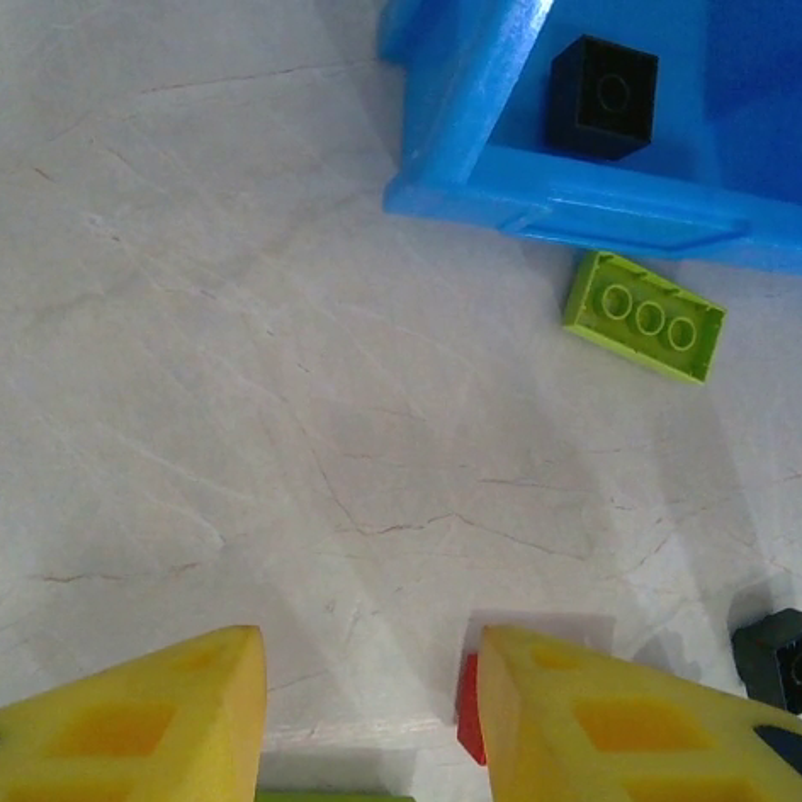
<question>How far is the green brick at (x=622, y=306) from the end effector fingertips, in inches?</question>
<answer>It's 7.9in.</answer>
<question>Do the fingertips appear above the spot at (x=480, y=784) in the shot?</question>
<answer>Yes.</answer>
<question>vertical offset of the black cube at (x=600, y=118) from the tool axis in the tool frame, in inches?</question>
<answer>Shift 2.5in up.</answer>
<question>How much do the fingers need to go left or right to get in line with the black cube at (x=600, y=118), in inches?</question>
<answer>It's 3.2in right.</answer>
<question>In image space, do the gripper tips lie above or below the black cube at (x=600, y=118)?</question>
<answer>In the picture, the gripper tips are below the black cube at (x=600, y=118).</answer>
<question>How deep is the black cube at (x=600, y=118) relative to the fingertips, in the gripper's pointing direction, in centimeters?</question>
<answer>Roughly 18.0cm ahead of the tips.</answer>
